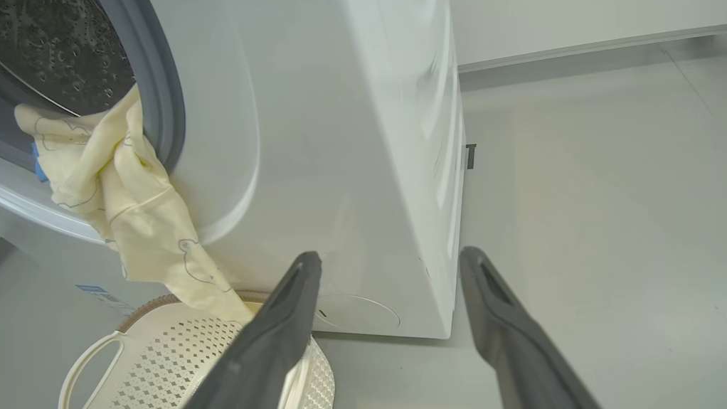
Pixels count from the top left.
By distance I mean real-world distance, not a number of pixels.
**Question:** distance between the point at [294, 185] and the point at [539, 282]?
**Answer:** ~36.7 cm

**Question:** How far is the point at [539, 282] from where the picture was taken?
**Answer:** ~45.5 cm

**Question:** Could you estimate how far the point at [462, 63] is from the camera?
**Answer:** ~73.0 cm

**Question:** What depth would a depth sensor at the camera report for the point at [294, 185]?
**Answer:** ~26.8 cm

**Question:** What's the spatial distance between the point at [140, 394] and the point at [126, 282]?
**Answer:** ~15.2 cm

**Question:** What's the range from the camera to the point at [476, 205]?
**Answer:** ~58.0 cm

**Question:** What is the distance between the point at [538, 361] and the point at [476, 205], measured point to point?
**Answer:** ~53.8 cm

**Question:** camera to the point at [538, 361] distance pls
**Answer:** ~6.6 cm

